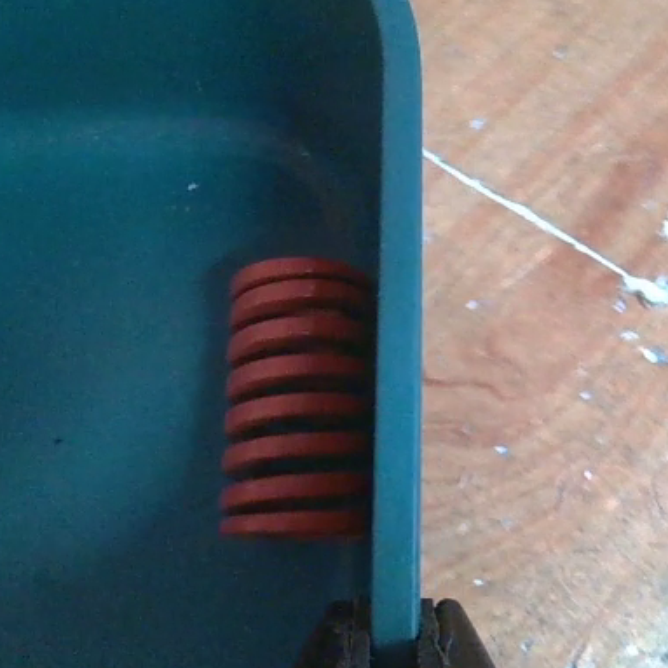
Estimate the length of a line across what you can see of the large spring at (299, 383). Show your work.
Physical span ≈ 5.0 cm
Endpoints: (295, 536), (304, 259)
Span in the image = √((304 - 295)² + (536 - 259)²) = 277 px
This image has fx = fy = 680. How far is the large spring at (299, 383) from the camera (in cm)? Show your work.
Depth = focal length · physical span / span in the image = 680 · 5.0 / 277 = 12.3 cm
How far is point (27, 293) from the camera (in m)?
0.15
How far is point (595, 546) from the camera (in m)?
0.14
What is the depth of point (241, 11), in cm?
12.7
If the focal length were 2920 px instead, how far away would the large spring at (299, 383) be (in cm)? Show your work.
Depth = focal length · physical span / span in the image = 2920 · 5.0 / 277 = 52.7 cm
